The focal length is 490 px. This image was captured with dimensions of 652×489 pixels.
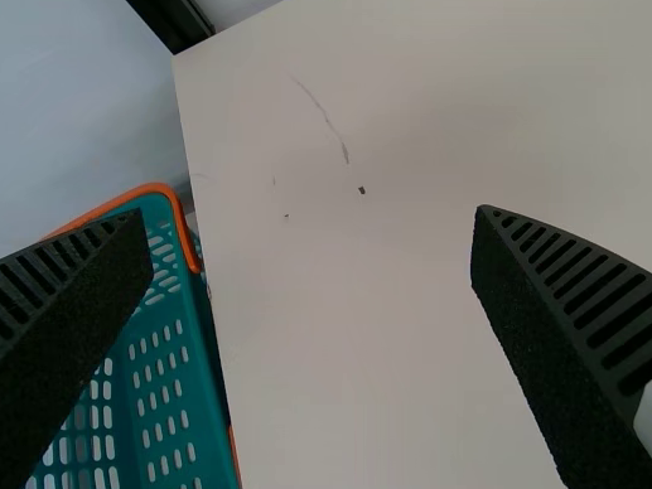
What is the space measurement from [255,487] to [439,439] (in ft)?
0.371

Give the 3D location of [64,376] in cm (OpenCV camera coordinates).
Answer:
(-4.7, 2.4, 9.2)

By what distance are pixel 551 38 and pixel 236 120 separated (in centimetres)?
25.0

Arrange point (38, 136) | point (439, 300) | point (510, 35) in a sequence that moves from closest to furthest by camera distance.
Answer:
point (439, 300) → point (510, 35) → point (38, 136)

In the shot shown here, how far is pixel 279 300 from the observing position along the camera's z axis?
1.103 ft

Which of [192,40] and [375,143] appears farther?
[192,40]

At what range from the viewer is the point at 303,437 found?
0.300 metres

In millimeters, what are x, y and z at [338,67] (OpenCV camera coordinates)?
(10, -144, 391)

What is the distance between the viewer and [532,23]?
34.5 cm

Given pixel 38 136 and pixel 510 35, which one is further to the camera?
pixel 38 136

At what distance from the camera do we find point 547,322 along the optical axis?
0.082 metres

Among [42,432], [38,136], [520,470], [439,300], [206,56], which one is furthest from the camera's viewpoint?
[38,136]

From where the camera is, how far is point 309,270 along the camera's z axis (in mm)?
337

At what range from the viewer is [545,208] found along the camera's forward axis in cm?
29.7

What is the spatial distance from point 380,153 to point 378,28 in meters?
0.119

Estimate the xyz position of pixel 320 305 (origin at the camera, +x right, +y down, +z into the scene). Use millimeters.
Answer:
(-3, 40, 325)

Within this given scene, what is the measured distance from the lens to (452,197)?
0.320 m

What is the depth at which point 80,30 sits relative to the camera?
46.2 cm

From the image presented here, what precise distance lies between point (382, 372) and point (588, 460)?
0.228 m

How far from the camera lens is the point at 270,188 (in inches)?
14.60

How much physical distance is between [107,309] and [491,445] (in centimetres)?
22.8

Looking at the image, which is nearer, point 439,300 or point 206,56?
point 439,300
